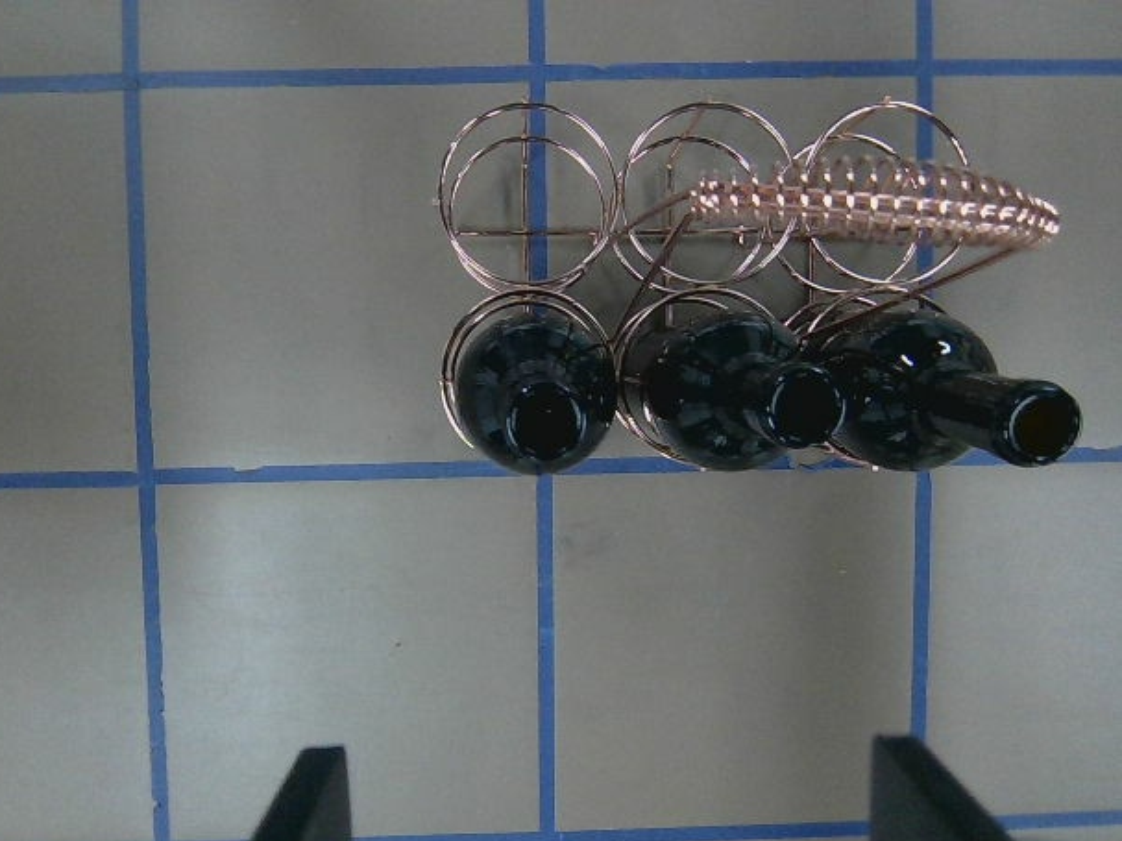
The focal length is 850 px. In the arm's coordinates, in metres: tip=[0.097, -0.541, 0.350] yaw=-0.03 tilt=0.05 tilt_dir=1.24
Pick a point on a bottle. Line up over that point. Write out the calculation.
Bottle: at (928, 398)
Where the gripper would land: (554, 514)
Error right in the picture ≈ 0.127 m
Error up in the picture ≈ 0.067 m
Picture right, in the arm's axes = (cos(yaw), sin(yaw)) = (cos(-0.03), sin(-0.03)) = (1.000, -0.030)
Picture up, in the arm's axes = (-sin(yaw), cos(yaw)) = (0.030, 1.000)
Move = error right × picture right + error up × picture up = 0.127 × (1.000, -0.030) + 0.067 × (0.030, 1.000) = (0.129, 0.063) m
Target = tip + move = (0.097, -0.541) + (0.129, 0.063) = (0.226, -0.478) m
Length of the move = √(0.129² + 0.063²) = 0.144 m
Lined up before moving (within 0.02 m)? 0.144 ≥ 0.02, so no
